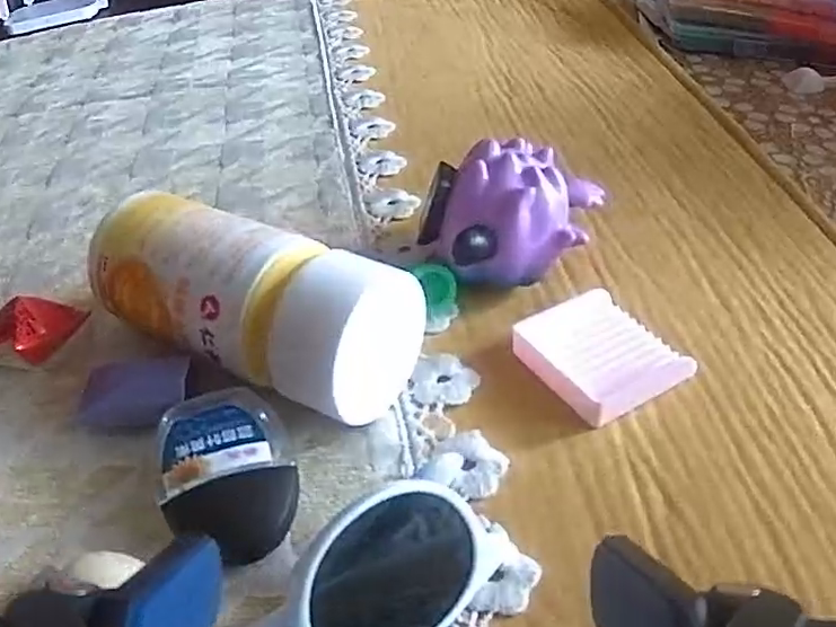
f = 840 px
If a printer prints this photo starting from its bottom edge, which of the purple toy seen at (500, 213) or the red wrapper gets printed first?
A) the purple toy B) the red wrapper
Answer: B
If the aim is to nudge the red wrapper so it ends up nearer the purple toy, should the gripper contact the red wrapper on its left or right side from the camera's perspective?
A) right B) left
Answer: B
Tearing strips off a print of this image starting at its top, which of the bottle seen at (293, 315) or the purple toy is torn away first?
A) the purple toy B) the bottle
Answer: A
